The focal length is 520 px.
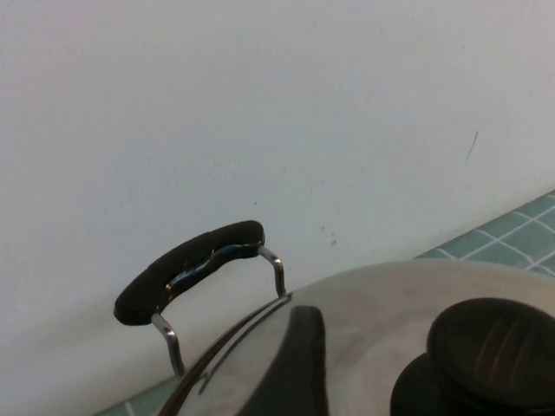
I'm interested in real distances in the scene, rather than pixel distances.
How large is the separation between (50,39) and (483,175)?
1.263 ft

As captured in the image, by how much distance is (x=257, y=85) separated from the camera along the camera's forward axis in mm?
329

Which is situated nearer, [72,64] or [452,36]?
[72,64]

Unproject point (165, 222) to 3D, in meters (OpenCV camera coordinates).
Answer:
(-0.071, 0.005, 0.344)

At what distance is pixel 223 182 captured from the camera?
35.1 cm

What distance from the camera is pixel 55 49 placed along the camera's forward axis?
0.264 m

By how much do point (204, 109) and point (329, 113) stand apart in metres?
0.095

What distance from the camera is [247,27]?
0.308 metres

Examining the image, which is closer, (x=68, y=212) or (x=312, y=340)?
(x=312, y=340)

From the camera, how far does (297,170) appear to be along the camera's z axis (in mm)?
378

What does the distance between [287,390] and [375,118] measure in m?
0.336

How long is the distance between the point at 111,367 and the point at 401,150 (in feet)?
0.911

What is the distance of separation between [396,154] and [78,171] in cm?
24.3

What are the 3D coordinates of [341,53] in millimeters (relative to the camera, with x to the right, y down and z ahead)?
(45, -108, 350)

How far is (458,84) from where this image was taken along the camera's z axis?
417mm

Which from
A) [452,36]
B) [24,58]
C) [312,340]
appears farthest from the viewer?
[452,36]

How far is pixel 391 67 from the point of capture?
37.6cm

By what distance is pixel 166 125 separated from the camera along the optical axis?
0.312 meters

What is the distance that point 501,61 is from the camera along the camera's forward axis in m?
0.428

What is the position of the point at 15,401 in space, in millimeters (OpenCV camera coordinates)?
(-175, 127, 357)

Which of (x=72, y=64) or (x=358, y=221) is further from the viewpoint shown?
(x=358, y=221)

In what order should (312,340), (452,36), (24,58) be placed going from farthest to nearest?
(452,36) → (24,58) → (312,340)

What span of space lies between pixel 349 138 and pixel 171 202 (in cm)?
14.1
